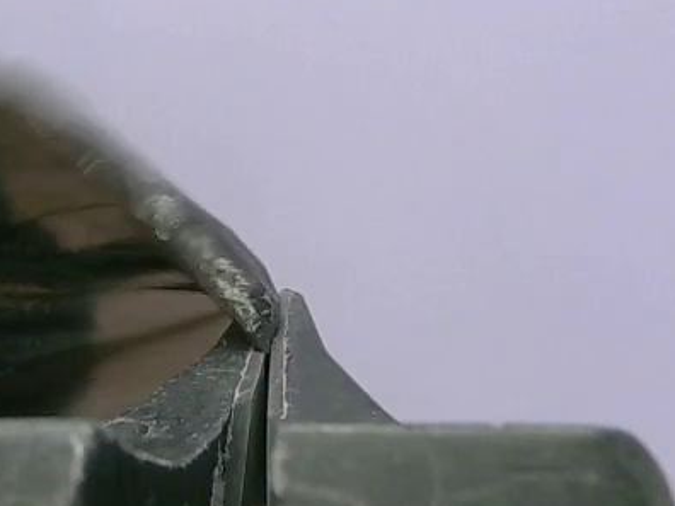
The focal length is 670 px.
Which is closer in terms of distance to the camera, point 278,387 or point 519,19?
point 278,387

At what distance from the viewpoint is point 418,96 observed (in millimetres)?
512

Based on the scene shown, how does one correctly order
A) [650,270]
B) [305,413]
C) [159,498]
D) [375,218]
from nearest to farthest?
[159,498], [305,413], [650,270], [375,218]

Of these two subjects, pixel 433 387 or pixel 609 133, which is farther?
pixel 433 387

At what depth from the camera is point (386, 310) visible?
55.8 centimetres

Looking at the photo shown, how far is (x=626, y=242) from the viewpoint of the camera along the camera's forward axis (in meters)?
0.478

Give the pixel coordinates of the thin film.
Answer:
[50, 246]

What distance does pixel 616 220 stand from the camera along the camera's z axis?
0.478 m

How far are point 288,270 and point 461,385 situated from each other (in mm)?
171

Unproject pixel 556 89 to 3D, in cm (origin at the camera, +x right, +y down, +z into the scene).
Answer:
(15.3, -11.5, 47.2)

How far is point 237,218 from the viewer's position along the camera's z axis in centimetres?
59.2

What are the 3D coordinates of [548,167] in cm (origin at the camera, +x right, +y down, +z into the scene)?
(15.1, -6.2, 48.8)

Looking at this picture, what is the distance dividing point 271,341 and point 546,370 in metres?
0.445

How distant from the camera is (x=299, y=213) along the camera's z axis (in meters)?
0.573

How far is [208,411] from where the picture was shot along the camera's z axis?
0.082m

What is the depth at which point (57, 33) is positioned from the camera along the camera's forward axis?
0.632 m

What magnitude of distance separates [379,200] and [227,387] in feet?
1.507

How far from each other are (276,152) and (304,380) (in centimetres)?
49.1
